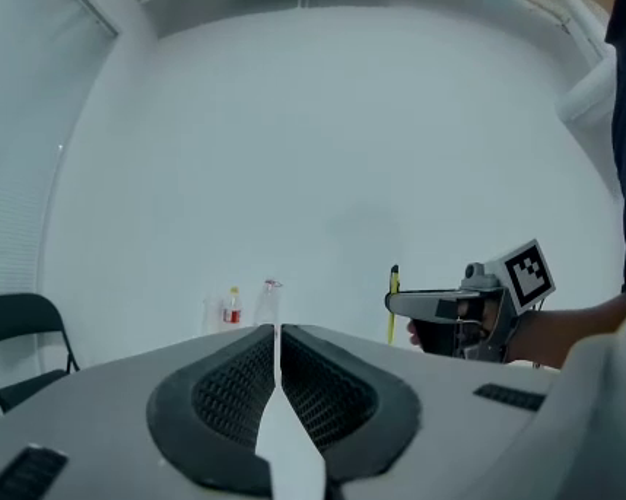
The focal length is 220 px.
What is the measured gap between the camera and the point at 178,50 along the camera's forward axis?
3.048ft

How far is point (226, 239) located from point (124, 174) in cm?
74.8

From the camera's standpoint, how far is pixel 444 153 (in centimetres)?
83.4

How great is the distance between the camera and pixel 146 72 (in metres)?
0.93

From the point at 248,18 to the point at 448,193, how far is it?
1.59 meters

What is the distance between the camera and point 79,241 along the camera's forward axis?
2.664 ft

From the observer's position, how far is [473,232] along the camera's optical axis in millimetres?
815

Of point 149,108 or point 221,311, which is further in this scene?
point 149,108

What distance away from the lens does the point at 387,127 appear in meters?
0.85

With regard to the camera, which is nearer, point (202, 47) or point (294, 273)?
point (294, 273)

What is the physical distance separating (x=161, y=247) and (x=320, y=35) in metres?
1.40

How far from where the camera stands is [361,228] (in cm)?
82.8

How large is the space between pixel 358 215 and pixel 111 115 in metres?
1.52

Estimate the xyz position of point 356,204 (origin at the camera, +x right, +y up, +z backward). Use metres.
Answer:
(0.170, 0.170, -0.833)

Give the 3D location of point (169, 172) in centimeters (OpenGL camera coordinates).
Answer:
(-67.6, 35.9, -86.4)

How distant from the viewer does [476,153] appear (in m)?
0.83

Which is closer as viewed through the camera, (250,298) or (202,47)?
(250,298)

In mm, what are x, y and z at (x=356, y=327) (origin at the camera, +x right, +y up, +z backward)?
(163, -284, -807)

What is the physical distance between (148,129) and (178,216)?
60.8 cm

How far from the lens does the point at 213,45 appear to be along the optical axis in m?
0.92

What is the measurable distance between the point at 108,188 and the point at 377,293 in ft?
4.71
